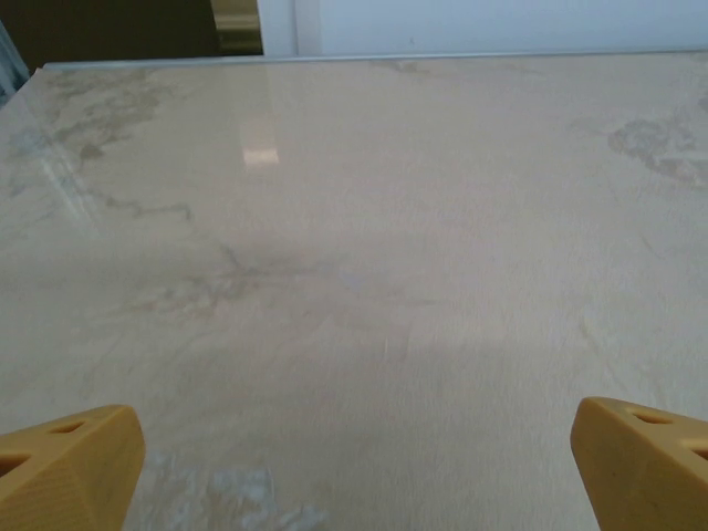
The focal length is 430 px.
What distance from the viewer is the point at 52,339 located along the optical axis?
0.194 m

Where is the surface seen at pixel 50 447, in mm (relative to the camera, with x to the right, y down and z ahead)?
(-51, 31, 72)

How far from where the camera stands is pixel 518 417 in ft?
0.557

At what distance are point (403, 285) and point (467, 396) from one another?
6.2 centimetres

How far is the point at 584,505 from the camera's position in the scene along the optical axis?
149 mm

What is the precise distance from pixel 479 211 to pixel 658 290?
0.320 feet

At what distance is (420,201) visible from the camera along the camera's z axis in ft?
0.844

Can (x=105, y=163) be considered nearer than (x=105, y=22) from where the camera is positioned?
Yes

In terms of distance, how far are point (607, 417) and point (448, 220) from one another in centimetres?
17.4

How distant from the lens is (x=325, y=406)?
173mm

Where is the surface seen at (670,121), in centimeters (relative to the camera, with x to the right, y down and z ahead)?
(24.0, -10.6, 31.8)

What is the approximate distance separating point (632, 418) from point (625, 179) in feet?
0.801

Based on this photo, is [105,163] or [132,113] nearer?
[105,163]

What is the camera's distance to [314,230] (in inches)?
9.49

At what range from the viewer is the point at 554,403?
17.4cm

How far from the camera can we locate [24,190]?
0.266m

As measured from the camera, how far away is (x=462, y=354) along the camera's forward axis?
0.189 m

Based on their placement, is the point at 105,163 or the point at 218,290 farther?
the point at 105,163

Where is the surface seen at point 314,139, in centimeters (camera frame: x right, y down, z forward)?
(-2.4, -8.6, 30.2)

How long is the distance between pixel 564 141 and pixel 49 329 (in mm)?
329

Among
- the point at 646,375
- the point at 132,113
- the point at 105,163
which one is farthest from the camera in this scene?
the point at 132,113

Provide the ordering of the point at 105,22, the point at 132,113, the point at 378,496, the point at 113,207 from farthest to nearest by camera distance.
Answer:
the point at 105,22 → the point at 132,113 → the point at 113,207 → the point at 378,496
